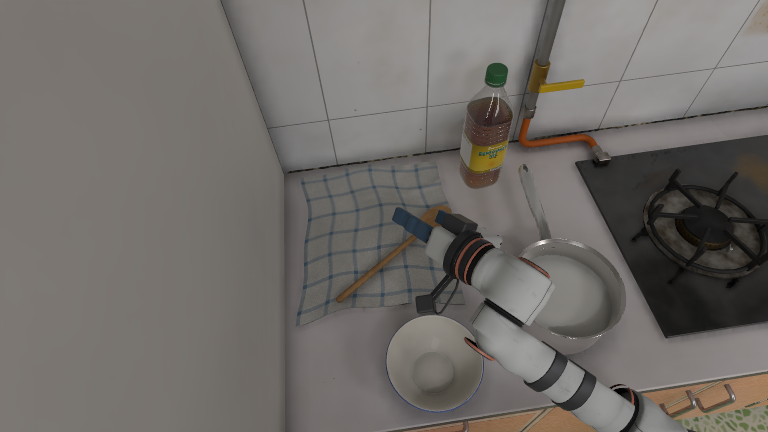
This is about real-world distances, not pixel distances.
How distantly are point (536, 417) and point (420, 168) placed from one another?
1.963 feet

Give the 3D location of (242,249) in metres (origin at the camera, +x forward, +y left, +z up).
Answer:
(0.614, 0.196, -0.046)

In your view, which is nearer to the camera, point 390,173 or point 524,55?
point 524,55

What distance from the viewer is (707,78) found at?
3.118 ft

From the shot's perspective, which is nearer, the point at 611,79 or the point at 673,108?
the point at 611,79

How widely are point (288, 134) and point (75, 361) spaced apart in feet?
2.328

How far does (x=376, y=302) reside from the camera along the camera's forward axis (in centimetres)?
81.2

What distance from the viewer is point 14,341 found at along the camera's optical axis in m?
0.217

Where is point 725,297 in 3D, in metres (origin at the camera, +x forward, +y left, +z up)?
(0.776, -0.597, -0.143)

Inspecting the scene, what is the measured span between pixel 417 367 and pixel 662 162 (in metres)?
0.694

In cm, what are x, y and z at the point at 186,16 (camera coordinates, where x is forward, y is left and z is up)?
(52.3, 23.3, 23.5)

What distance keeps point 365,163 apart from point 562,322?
1.740 ft

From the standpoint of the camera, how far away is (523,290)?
50.7 centimetres

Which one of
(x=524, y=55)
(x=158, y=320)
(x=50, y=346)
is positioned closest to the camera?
(x=50, y=346)

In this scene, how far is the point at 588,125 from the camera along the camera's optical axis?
1.020 m

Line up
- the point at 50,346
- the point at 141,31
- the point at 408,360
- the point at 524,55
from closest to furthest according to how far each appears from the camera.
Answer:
the point at 50,346, the point at 141,31, the point at 408,360, the point at 524,55

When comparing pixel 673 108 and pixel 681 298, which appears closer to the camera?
pixel 681 298

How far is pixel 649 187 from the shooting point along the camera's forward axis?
3.024 feet

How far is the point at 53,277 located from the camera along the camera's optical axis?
0.249 metres

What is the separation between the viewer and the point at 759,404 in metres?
1.275

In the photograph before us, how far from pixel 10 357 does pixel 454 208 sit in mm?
790

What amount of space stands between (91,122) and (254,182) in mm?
430

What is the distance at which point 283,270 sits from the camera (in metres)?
0.865
